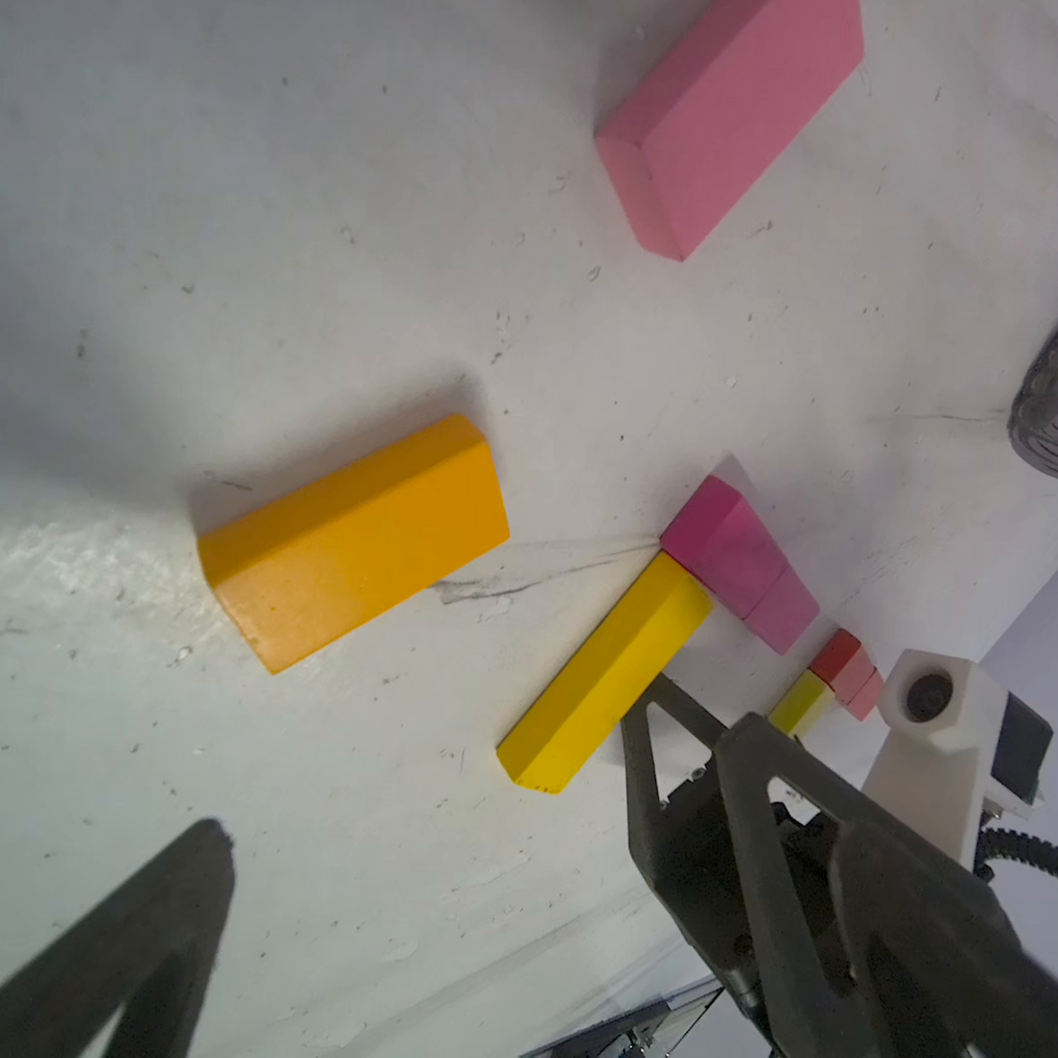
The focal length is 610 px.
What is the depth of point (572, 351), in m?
0.147
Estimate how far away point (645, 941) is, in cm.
44.5
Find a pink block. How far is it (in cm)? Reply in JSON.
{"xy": [725, 102], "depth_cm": 12.0}
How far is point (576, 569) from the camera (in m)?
0.188
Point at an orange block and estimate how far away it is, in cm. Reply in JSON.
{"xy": [354, 539], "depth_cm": 12.1}
